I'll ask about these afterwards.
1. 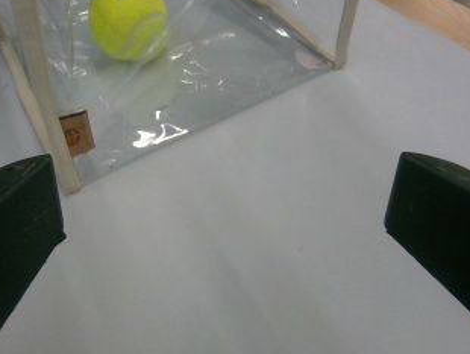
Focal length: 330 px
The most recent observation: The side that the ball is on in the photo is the left.
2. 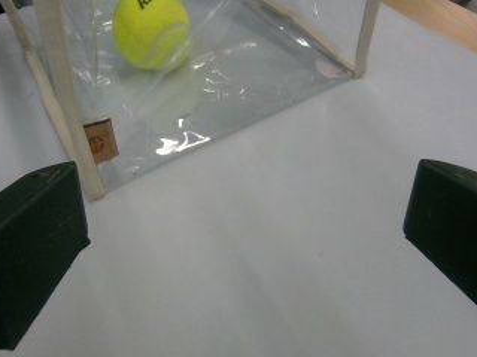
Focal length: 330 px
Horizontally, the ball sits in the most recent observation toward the left.
